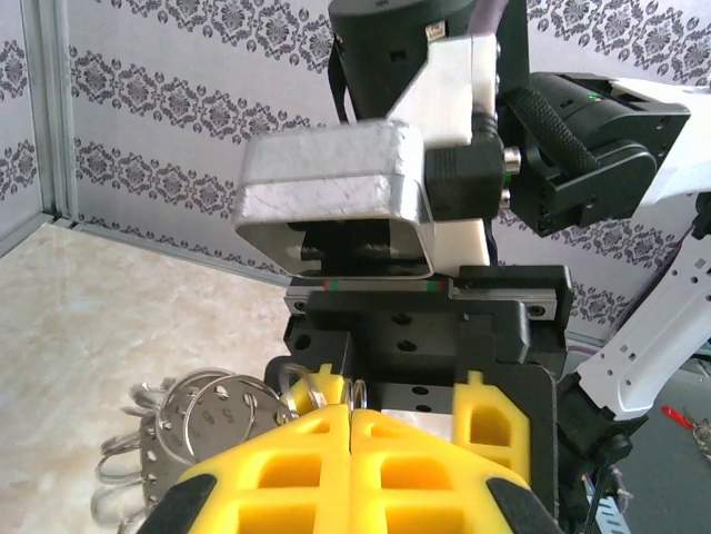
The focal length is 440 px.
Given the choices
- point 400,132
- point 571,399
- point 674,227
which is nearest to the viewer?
point 400,132

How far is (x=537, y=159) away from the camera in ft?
0.628

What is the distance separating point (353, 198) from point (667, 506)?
700 millimetres

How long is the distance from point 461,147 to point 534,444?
75mm

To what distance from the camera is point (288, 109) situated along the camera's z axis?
0.635 m

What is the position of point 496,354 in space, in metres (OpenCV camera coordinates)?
(0.042, 0.023, 0.123)

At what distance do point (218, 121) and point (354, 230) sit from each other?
2.015 feet

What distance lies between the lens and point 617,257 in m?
0.743

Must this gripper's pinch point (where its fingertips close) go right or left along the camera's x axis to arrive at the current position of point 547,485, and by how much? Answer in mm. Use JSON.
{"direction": "right", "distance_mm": 47}

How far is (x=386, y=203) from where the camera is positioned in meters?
0.086

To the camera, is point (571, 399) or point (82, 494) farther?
point (571, 399)

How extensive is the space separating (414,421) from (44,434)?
1.314 feet

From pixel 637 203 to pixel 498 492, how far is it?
0.191 metres

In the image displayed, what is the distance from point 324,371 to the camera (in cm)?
13.7

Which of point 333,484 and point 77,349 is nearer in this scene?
point 333,484

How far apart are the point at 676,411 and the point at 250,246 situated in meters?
0.772

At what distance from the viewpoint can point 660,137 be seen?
205 mm

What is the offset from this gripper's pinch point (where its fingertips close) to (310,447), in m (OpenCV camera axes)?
(-0.007, -0.005, -0.021)

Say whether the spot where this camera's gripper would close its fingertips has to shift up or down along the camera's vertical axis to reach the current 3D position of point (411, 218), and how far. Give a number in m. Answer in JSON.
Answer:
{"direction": "up", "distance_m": 0.045}

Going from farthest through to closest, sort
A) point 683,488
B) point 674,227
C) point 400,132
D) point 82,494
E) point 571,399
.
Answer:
point 674,227 > point 683,488 > point 571,399 > point 82,494 > point 400,132

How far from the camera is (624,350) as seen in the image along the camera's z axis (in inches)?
17.40

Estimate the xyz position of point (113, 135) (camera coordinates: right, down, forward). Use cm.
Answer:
(-36.0, -20.8, 66.6)

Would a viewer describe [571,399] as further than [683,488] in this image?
No

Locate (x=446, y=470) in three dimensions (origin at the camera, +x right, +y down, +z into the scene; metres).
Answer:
(0.015, 0.031, 0.068)

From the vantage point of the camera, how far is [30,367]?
458 mm

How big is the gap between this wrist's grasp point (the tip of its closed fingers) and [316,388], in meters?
0.040

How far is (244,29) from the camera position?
58.0 centimetres
